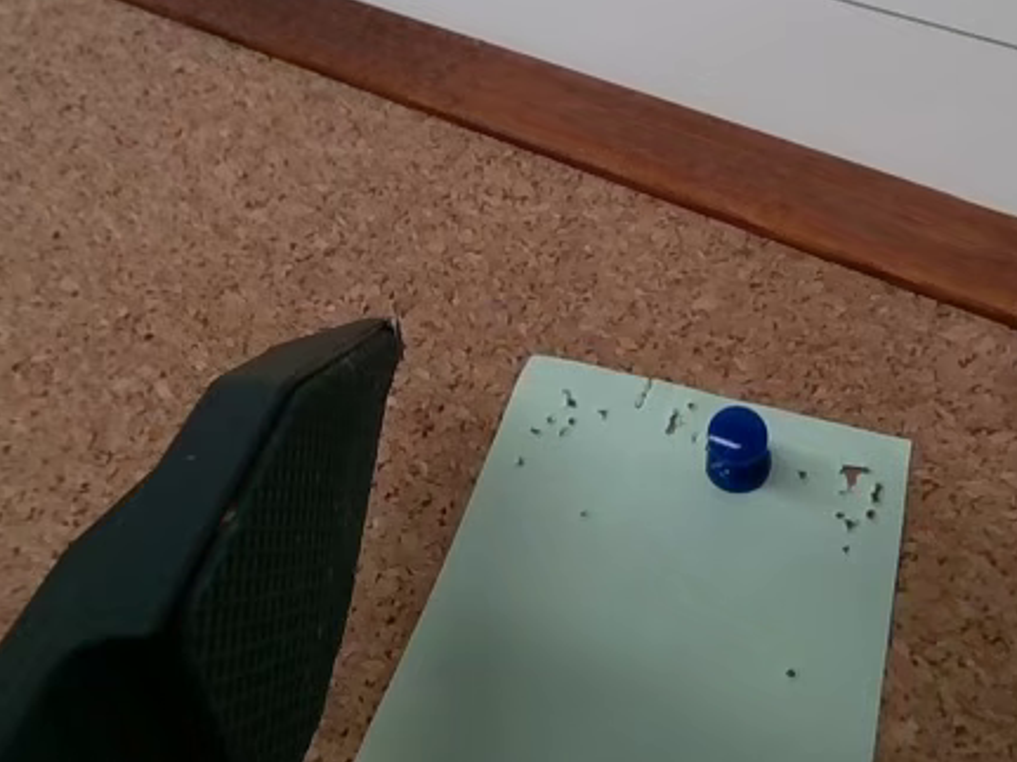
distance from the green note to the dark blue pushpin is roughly 22 mm
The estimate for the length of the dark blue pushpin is 10 mm.
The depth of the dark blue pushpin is 110 mm.
